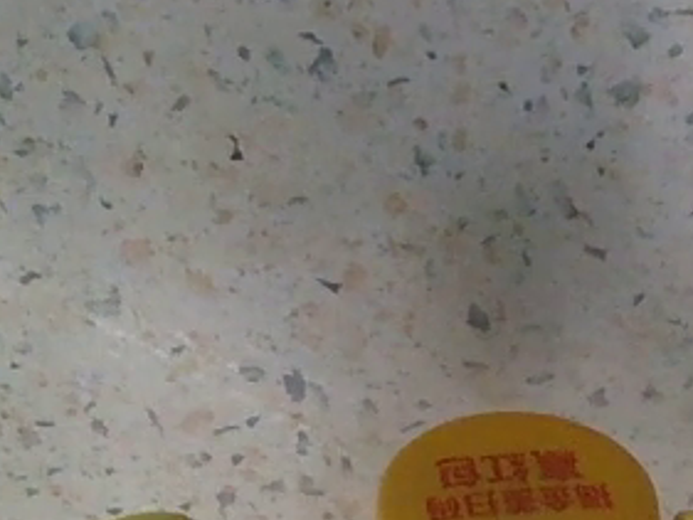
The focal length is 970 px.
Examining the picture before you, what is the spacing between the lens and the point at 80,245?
12.5cm

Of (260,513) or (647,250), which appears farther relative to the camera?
(260,513)

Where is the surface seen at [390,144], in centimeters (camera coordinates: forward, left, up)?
(11.7, -0.5, 1.4)

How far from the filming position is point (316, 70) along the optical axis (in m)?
0.11

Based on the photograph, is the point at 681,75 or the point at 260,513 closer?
the point at 681,75

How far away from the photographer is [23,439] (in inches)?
5.44

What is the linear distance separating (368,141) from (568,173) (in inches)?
0.99

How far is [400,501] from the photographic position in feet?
0.33

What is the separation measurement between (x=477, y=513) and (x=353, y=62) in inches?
2.07

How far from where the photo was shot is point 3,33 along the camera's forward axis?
113 mm

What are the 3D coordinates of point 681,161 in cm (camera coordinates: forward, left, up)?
(11.7, -4.2, 1.2)

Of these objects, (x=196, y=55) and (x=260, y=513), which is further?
(x=260, y=513)

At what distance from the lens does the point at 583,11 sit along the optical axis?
10.9 centimetres

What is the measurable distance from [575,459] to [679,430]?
39 mm

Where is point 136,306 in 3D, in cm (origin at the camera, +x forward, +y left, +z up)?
(12.8, 2.7, -0.6)

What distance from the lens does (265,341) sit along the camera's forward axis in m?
0.13

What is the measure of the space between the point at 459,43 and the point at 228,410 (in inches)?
2.34

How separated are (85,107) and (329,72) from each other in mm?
29

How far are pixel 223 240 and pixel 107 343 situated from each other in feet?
0.07

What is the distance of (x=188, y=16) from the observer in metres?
0.11

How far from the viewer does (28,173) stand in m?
0.12
